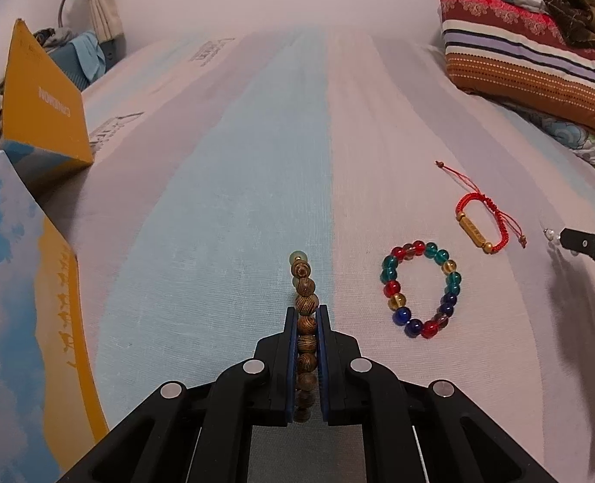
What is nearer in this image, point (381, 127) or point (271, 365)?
point (271, 365)

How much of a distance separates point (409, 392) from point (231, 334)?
3.86 inches

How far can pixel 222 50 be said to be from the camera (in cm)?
63.8

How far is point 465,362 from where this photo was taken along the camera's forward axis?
0.120 m

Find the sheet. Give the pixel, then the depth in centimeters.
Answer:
[264,164], 24.0 centimeters

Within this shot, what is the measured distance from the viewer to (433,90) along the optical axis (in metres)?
0.465

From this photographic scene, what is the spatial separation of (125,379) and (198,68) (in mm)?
719

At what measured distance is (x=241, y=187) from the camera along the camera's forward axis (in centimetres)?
21.6

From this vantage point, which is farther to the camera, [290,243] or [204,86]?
[204,86]

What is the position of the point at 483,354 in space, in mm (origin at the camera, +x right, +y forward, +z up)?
(113, 122, -68)

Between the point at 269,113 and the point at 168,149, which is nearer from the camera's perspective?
the point at 168,149

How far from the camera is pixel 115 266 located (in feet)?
0.535

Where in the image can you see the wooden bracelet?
(305, 307)

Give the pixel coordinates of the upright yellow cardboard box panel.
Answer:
[44,104]

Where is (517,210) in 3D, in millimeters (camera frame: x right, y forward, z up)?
(229, 206, 36)

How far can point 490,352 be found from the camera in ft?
0.399

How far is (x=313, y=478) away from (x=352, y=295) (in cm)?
10.5

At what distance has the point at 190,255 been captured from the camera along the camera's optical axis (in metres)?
0.169

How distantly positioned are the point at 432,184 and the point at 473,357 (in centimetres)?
16.0

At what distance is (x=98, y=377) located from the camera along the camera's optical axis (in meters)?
0.113
